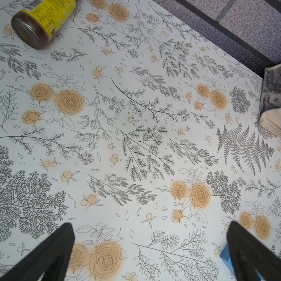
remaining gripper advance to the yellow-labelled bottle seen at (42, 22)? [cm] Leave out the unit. 20
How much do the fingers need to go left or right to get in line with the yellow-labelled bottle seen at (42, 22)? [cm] left 15
